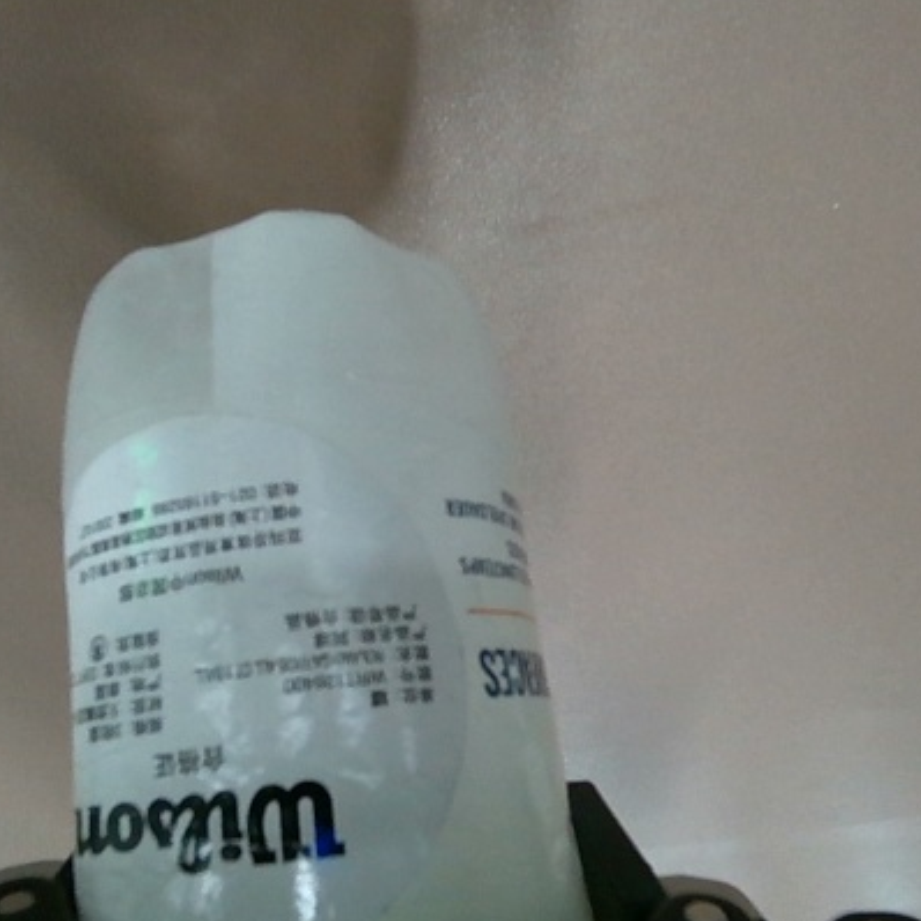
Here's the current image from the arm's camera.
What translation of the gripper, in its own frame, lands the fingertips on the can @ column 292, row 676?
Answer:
0.5 centimetres left; 4.6 centimetres up; 5.4 centimetres back.
